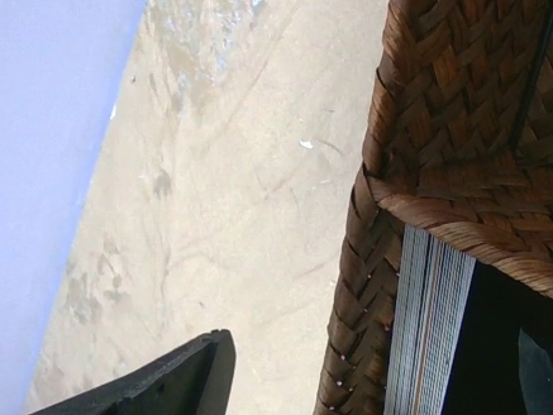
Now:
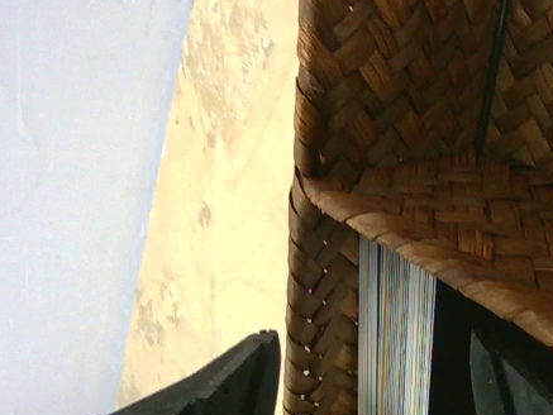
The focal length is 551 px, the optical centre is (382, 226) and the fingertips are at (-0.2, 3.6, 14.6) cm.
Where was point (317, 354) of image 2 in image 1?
[352, 364]
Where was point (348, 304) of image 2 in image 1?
[385, 310]
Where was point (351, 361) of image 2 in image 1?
[379, 370]
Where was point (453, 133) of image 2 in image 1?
[492, 134]
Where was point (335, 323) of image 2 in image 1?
[371, 330]
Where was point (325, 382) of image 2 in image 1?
[355, 393]
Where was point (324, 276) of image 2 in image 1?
[369, 281]
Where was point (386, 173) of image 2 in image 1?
[441, 175]
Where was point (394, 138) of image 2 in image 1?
[444, 137]
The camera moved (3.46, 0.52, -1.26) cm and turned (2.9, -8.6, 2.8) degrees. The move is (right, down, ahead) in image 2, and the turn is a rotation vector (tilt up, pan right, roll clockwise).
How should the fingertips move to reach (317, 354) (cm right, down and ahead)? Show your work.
Same point in image 1: (352, 364)
Lens distortion: small
With the camera's turn undone = (352, 364) rotated by (-2.9, 8.6, -2.8) degrees = (443, 394)
Parallax in x = 443 − 317 = 126 px
Pixels from centre = 443 − 382 = 61 px
Depth = (focal length × move right − pixels from centre × move ahead) / parallax = (551 × 3.46 − 61 × (-1.26)) / 126 = (1906.46 − (-76.86)) / 126 = 1983.32 / 126 = 15.7 cm
Right of the camera = (x − centre x) × depth / focal length = (317 − 382) × 15.7 / 551 = -1.9 cm
Down from the camera = (y − centre y) × depth / focal length = (354 − 226) × 15.7 / 551 = 3.6 cm
From the fingertips = (right, down, depth) − fingertips = (-1.9, 3.6, 15.7) − (-0.2, 3.6, 14.6) = (-1.7, 0.0, 1.1) cm
Between the fingers? maybe
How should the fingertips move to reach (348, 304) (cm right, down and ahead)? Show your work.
Same point in image 1: (385, 310)
Lens distortion: small
With the camera's turn undone = (385, 310) rotated by (-2.9, 8.6, -2.8) degrees = (474, 338)
Parallax in x = 474 − 348 = 126 px
Pixels from centre = 474 − 382 = 92 px
Depth = (focal length × move right − pixels from centre × move ahead) / parallax = (551 × 3.46 − 92 × (-1.26)) / 126 = (1906.46 − (-115.92)) / 126 = 2022.38 / 126 = 16.1 cm
Right of the camera = (x − centre x) × depth / focal length = (348 − 382) × 16.1 / 551 = -1.0 cm
Down from the camera = (y − centre y) × depth / focal length = (304 − 226) × 16.1 / 551 = 2.3 cm
From the fingertips = (right, down, depth) − fingertips = (-1.0, 2.3, 16.1) − (-0.2, 3.6, 14.6) = (-0.8, -1.3, 1.5) cm
Between the fingers? no
